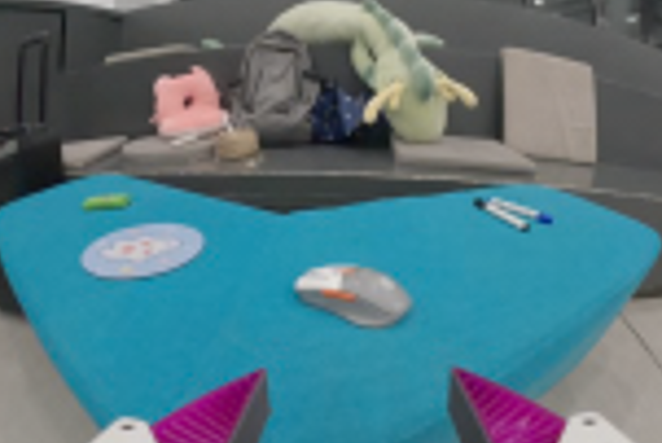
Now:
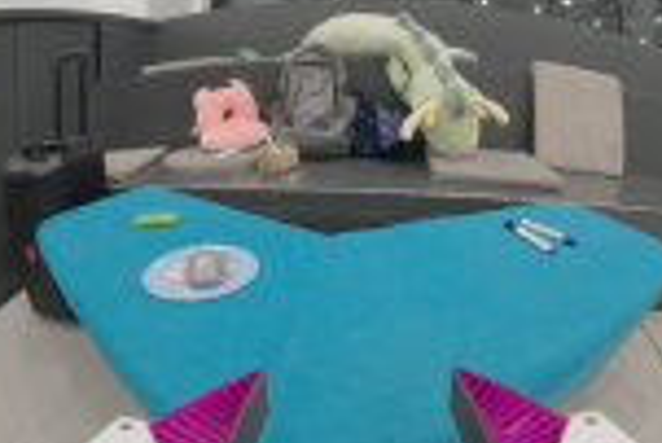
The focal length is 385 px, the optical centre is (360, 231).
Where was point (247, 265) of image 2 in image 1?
[192, 243]
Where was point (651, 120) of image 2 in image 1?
[624, 109]
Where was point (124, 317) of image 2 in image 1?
[59, 297]
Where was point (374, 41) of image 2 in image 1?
[339, 26]
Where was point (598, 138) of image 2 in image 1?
[569, 125]
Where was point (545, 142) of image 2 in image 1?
[515, 129]
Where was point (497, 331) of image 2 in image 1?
[470, 308]
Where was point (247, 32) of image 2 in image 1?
[213, 23]
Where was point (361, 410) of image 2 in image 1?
[309, 397]
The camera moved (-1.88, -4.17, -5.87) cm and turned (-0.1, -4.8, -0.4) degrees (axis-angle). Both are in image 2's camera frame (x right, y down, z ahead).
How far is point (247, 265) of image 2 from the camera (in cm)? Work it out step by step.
Same point in image 1: (192, 243)
Lens distortion: too large to triangulate
Depth ≈ 62.2 cm
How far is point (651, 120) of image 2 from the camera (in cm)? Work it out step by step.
Same point in image 1: (624, 109)
Lens distortion: too large to triangulate
Depth ≈ 138.9 cm
